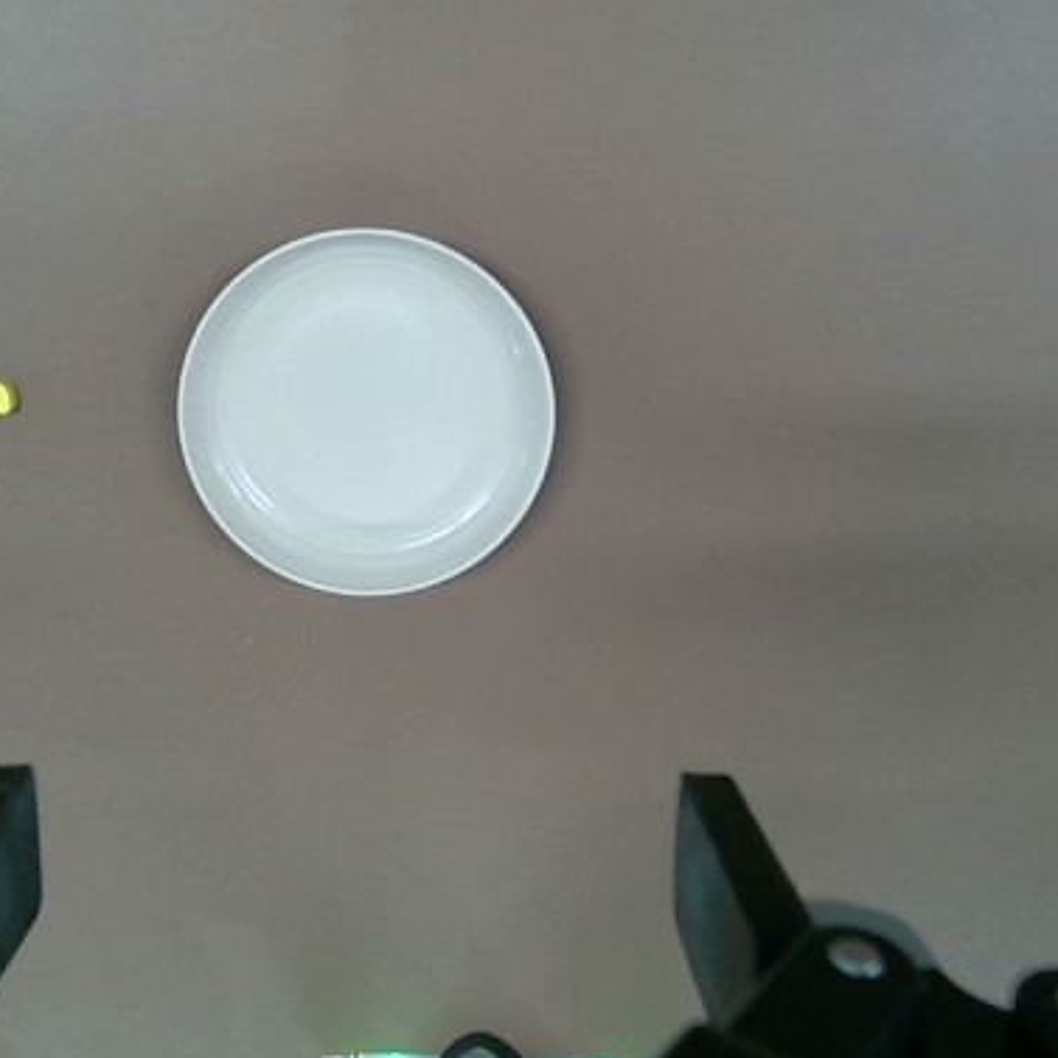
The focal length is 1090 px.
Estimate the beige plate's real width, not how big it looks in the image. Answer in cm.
20.0 cm
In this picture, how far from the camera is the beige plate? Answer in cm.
59.3 cm
